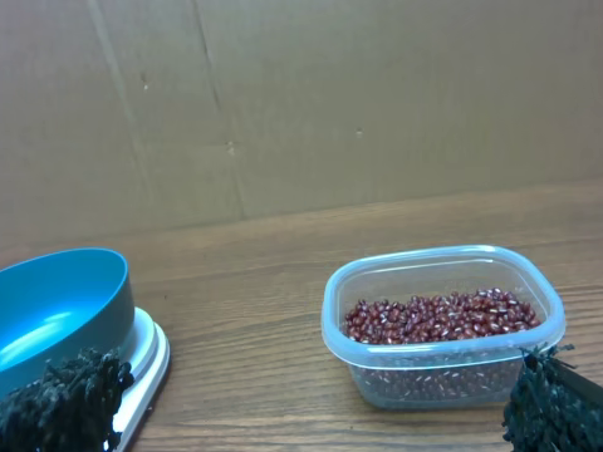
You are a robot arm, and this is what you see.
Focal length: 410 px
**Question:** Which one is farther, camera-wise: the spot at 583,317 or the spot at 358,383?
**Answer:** The spot at 583,317.

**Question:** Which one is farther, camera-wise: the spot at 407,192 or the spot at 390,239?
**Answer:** The spot at 407,192.

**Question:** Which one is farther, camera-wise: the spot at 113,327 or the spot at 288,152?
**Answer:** The spot at 288,152.

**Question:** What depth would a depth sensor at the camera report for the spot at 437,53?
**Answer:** Approximately 53.0 centimetres.

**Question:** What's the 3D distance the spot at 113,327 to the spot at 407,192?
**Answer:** Approximately 45.1 centimetres.

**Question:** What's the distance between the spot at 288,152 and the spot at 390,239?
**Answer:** Approximately 20.4 centimetres.

